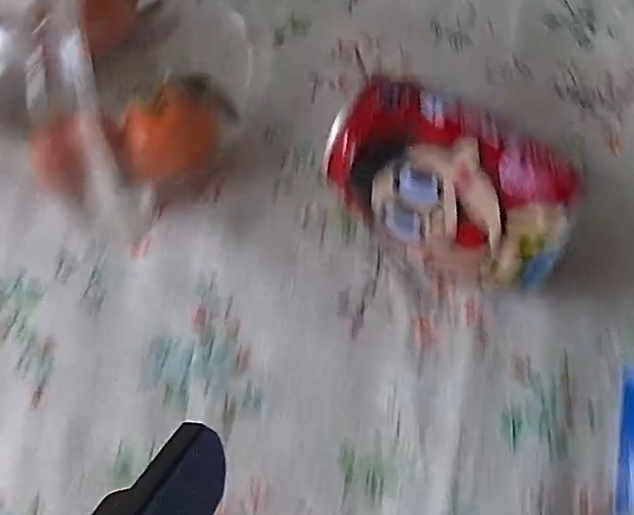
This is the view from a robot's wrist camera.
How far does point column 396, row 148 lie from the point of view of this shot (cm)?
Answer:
~17.2 centimetres.
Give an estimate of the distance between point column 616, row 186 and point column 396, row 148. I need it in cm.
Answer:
~11.3 centimetres.
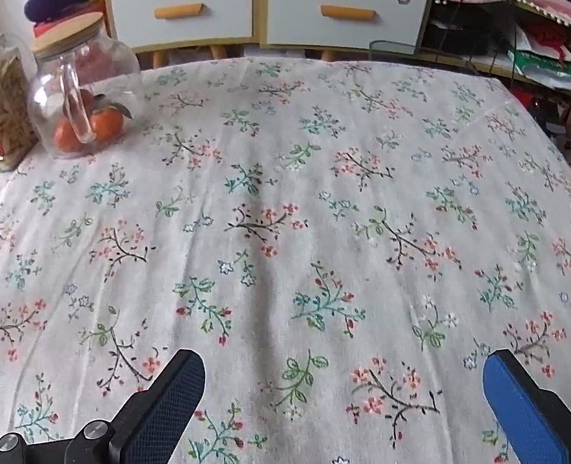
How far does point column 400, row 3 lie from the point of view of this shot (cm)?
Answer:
~65.7 centimetres.
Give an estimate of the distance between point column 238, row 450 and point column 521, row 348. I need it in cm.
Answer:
~18.9 centimetres.
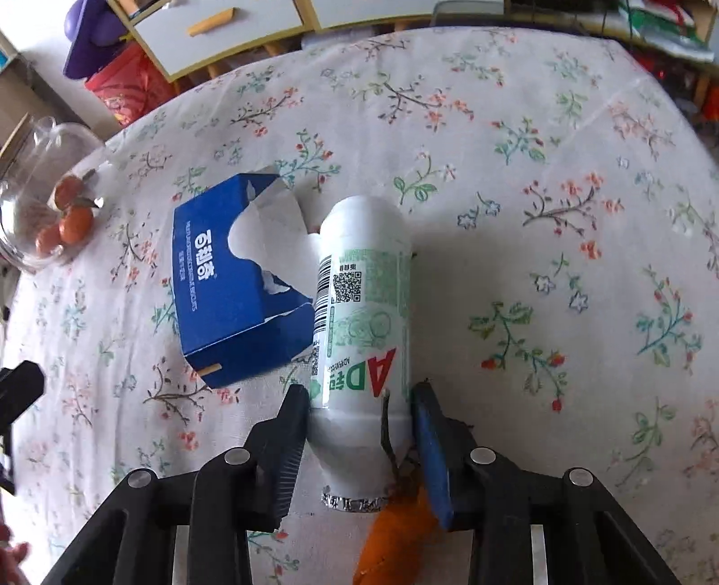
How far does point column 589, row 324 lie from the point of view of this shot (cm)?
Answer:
~10.1 centimetres.
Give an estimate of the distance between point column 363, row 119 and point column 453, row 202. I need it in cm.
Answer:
~7.5 centimetres.
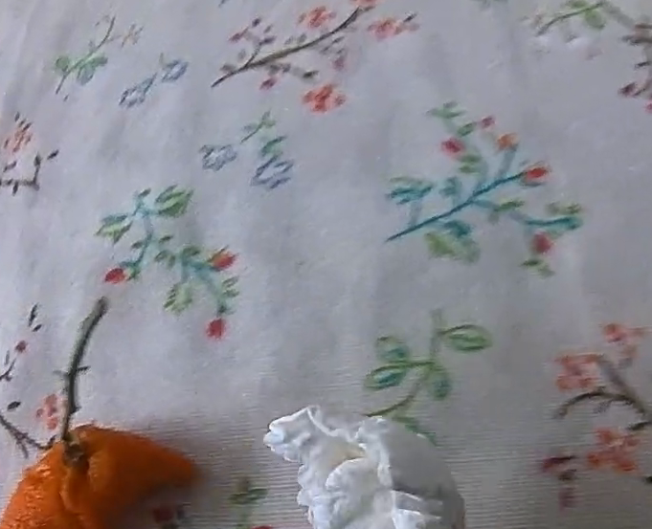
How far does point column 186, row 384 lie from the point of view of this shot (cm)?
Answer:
~14.4 centimetres.
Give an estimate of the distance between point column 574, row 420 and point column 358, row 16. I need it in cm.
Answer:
~12.8 centimetres.
